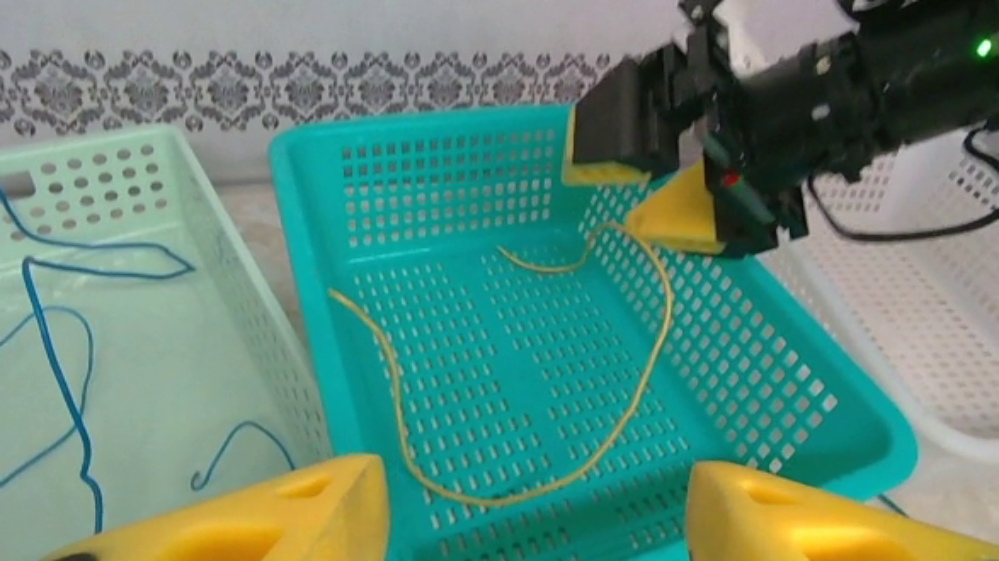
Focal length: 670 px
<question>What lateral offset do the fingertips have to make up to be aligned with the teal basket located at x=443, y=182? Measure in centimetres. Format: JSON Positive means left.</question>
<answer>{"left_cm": 7.2}</answer>
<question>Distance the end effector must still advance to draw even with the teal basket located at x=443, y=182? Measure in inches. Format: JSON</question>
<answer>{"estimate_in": 16.1}</answer>
